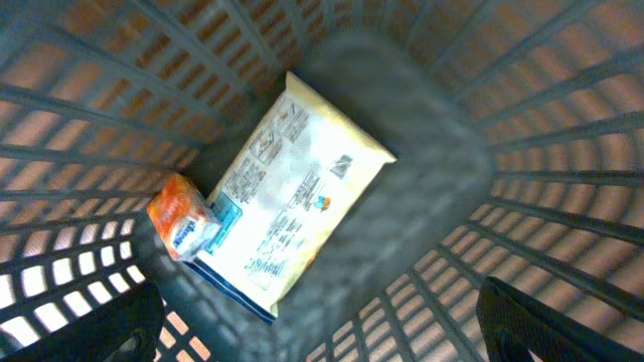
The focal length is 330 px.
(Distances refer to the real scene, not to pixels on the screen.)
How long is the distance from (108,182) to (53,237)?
0.196 feet

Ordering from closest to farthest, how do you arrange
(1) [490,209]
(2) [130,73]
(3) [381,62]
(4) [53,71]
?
1. (4) [53,71]
2. (2) [130,73]
3. (1) [490,209]
4. (3) [381,62]

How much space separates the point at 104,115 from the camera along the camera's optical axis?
0.675 feet

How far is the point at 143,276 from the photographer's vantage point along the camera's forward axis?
0.356 meters

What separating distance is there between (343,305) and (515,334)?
0.279 m

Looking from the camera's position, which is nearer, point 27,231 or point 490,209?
point 27,231

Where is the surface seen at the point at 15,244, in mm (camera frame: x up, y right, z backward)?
(-44, -217, -228)

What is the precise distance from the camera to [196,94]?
257mm

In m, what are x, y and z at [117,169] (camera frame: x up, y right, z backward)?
(0.010, -0.165, -0.260)

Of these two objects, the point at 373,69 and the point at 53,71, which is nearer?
the point at 53,71

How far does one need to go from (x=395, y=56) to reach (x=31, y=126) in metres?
0.302

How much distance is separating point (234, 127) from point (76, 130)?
0.163 meters

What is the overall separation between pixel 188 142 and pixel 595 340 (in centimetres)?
30.9

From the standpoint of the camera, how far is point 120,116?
216 mm

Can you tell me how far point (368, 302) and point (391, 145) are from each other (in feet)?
0.544

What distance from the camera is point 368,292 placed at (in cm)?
34.0

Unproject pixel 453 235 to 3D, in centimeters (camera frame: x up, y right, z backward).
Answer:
(-5.3, 12.8, -32.1)

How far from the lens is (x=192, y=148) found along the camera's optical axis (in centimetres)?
32.2

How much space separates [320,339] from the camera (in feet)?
1.127

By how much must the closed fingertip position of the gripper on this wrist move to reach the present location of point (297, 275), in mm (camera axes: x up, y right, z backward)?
(-59, -25, -231)

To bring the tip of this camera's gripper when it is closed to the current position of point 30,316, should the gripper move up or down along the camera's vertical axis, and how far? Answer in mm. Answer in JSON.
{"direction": "down", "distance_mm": 64}

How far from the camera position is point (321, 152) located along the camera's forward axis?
32.1 centimetres

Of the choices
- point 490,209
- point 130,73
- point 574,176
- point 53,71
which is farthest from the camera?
point 490,209

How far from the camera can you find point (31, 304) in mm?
239

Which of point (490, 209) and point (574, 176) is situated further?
point (490, 209)

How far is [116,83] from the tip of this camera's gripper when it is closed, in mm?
183

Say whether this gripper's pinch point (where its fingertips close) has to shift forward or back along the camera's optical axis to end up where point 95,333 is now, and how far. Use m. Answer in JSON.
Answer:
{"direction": "back", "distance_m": 0.027}
